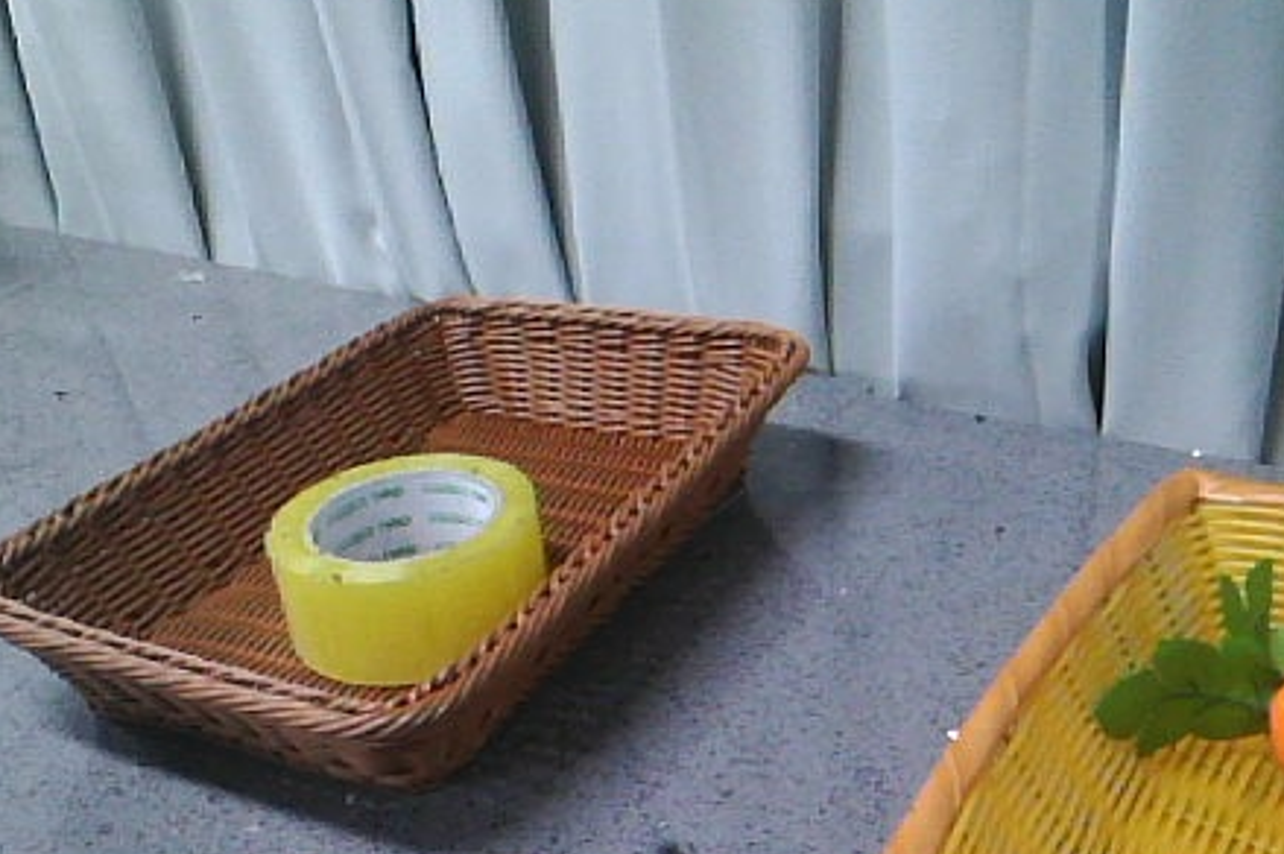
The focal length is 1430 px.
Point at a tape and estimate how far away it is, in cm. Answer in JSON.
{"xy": [454, 551], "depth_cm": 55.8}
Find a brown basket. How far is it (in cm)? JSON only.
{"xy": [630, 413], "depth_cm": 75.0}
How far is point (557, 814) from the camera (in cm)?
51.8
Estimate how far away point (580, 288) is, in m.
0.90
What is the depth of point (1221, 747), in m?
0.50
